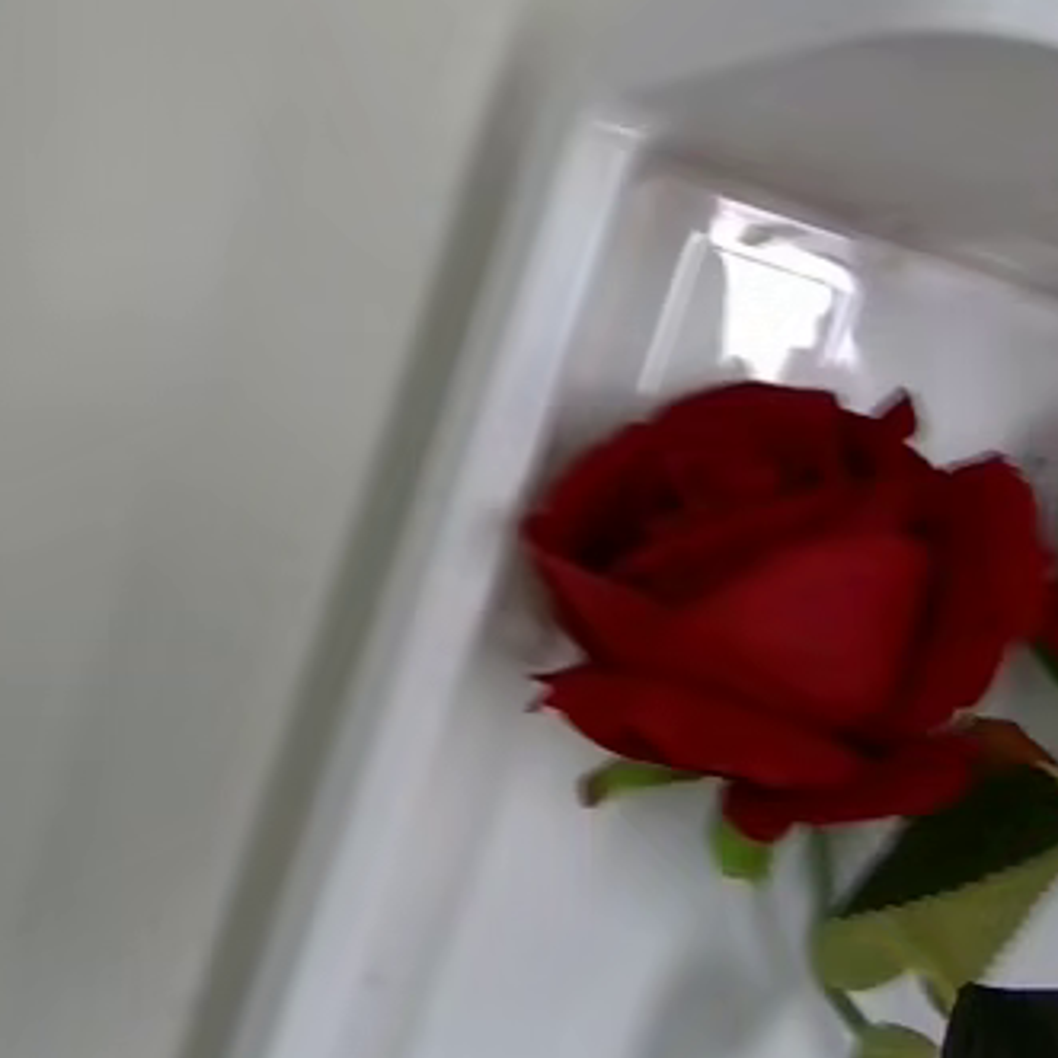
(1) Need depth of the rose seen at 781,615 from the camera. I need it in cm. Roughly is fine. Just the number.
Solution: 19
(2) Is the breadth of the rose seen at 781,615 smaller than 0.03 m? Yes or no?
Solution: No.
